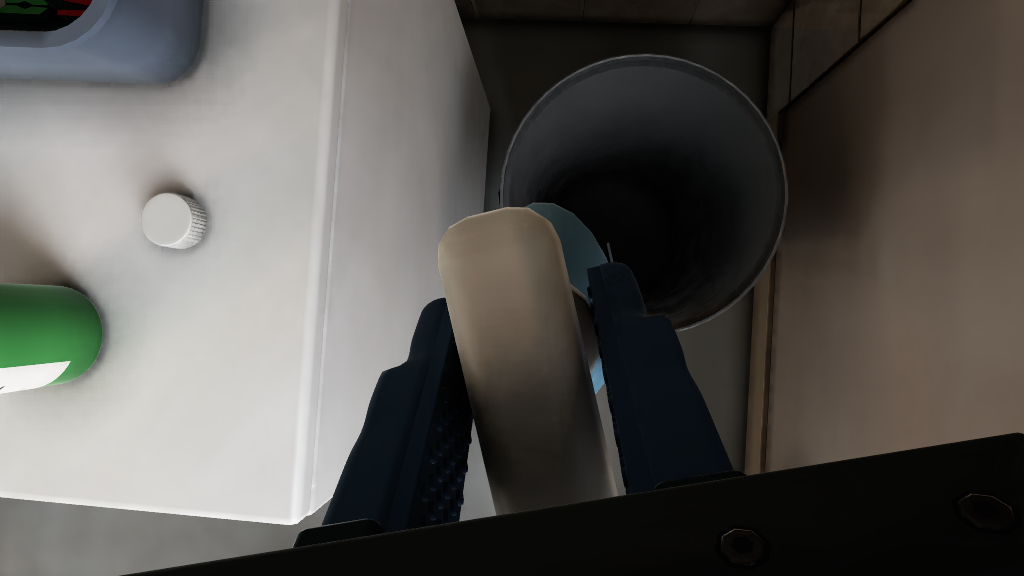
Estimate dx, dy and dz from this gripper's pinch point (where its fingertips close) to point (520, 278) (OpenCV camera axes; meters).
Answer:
(-0.003, -0.009, -0.044)

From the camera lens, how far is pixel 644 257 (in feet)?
4.022

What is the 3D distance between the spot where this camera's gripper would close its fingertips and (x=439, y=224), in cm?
66.8

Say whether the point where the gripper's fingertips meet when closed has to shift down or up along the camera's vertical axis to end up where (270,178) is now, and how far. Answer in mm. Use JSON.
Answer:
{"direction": "up", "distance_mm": 82}

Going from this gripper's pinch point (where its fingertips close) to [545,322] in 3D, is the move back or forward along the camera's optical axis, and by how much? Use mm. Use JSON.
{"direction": "back", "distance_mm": 43}

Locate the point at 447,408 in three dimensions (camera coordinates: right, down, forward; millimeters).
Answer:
(-13, 24, 118)

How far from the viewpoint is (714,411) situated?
1208 millimetres

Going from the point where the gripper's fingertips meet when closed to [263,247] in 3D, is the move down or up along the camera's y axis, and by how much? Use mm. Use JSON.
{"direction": "up", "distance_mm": 35}

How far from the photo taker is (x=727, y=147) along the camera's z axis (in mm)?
865

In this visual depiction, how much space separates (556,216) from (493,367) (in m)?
0.133

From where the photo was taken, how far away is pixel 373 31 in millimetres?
492

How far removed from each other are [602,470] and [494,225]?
50mm

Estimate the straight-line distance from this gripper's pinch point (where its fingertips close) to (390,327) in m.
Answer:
0.465

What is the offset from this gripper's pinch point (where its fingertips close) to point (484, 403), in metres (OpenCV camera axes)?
(-0.010, 0.015, -0.041)

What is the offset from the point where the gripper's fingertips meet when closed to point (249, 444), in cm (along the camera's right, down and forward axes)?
(-18.3, 9.9, 25.2)

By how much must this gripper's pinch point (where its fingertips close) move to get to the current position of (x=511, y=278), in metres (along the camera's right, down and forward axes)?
(-0.005, -0.009, -0.044)

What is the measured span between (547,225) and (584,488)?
5.0 centimetres

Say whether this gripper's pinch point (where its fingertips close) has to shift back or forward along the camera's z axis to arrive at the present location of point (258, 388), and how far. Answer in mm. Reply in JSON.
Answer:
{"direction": "forward", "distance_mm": 253}

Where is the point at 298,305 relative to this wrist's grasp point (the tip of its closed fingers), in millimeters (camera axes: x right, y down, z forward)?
(-150, 5, 253)

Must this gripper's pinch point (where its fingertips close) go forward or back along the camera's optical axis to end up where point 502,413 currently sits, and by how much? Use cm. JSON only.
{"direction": "back", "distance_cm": 4.2}
